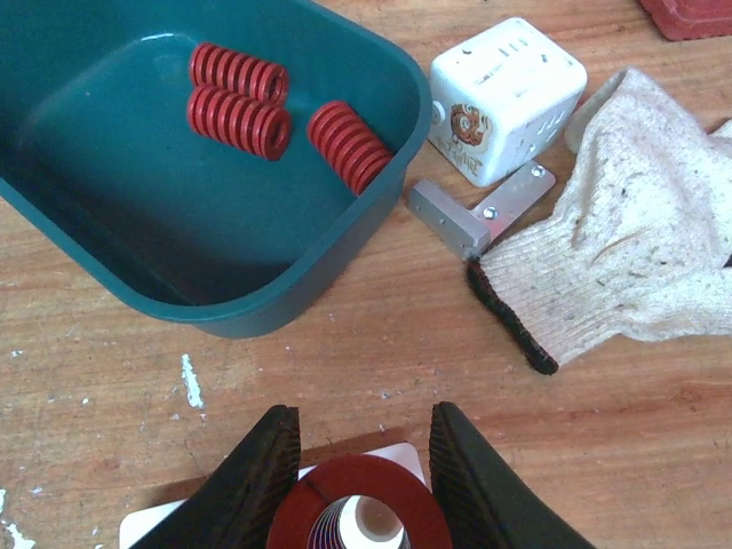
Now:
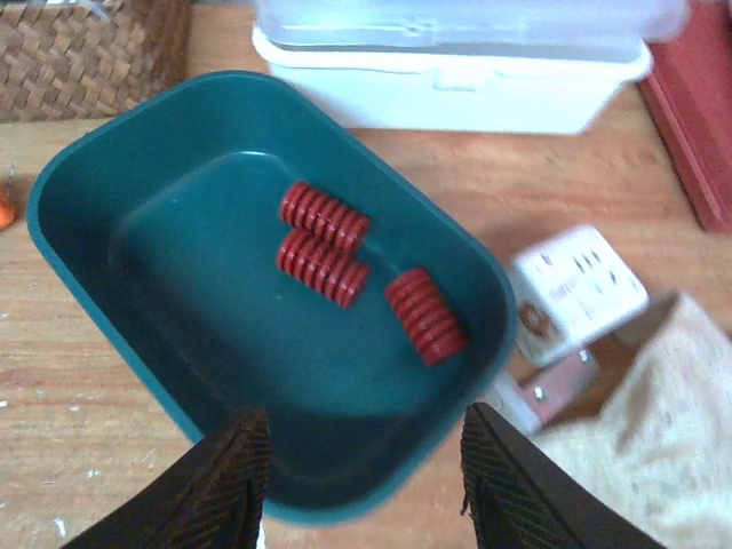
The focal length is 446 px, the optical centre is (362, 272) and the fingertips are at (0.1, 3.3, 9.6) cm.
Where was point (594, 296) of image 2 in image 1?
[524, 79]
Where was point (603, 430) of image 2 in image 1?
[555, 222]
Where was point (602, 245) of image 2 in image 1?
[531, 32]
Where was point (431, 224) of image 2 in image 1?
[336, 37]
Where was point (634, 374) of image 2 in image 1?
[581, 159]
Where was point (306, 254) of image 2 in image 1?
[214, 106]
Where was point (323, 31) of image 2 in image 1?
out of view
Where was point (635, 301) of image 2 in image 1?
[573, 80]
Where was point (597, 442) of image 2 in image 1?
[551, 236]
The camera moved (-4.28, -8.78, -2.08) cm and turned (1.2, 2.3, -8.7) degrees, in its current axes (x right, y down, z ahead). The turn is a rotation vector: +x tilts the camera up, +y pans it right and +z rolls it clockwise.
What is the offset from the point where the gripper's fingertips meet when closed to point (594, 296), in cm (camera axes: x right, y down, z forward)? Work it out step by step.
Match in image 1: (524, 79)
Lens distortion: small
Corrected for the turn = (524, 79) rotated by (-1.2, -2.3, 8.7) degrees = (529, 117)
Shift in y = 117 - 296 = -179 px
Pixels from centre = 117 - 272 = -155 px
Depth = (focal length · move down - pixels from centre · move ahead) / shift = (446 · (-8.78) - (-155) · (-2.08)) / (-179) = (-3915.88 - 322.4) / (-179) = -4238.28 / (-179) = 23.7 cm
Right of the camera = (x - centre x) · depth / focal length = (594 - 362) · 23.7 / 446 = 12.3 cm
Down from the camera = (y - centre y) · depth / focal length = (296 - 272) · 23.7 / 446 = 1.3 cm
From the fingertips = (right, down, depth) - fingertips = (12.3, 1.3, 23.7) - (0.1, 3.3, 9.6) = (12.2, -2.0, 14.1) cm
Between the fingers? no
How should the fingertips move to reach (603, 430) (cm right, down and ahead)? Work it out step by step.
Match in image 1: (555, 222)
Lens distortion: small
Corrected for the turn = (555, 222) rotated by (-1.2, -2.3, 8.7) degrees = (538, 260)
Shift in y = 260 - 430 = -170 px
Pixels from centre = 260 - 272 = -12 px
Depth = (focal length · move down - pixels from centre · move ahead) / shift = (446 · (-8.78) - (-12) · (-2.08)) / (-170) = (-3915.88 - 24.96) / (-170) = -3940.84 / (-170) = 23.2 cm
Right of the camera ≈ 12.7 cm
Down from the camera ≈ 8.3 cm
From the fingertips = (right, down, depth) - fingertips = (12.7, 8.3, 23.2) - (0.1, 3.3, 9.6) = (12.6, 5.0, 13.6) cm
Between the fingers? no
